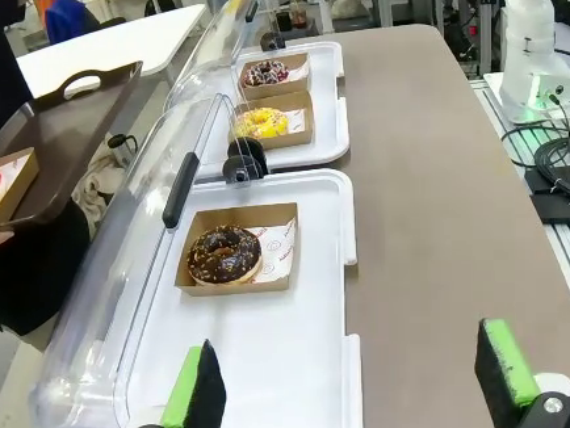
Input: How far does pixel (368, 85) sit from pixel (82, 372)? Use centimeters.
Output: ~74.3 cm
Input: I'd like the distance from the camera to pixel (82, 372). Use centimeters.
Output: ~30.9 cm
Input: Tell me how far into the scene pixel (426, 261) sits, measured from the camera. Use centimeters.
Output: ~54.8 cm
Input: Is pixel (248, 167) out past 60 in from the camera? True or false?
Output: false
